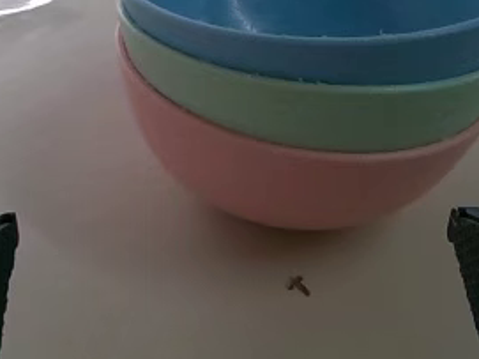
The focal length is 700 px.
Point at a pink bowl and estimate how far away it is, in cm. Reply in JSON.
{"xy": [264, 183], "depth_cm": 20.5}
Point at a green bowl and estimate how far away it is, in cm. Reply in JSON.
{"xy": [338, 117], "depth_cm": 18.4}
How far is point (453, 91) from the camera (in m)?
0.185
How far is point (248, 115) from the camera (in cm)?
19.2
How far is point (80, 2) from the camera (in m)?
0.393
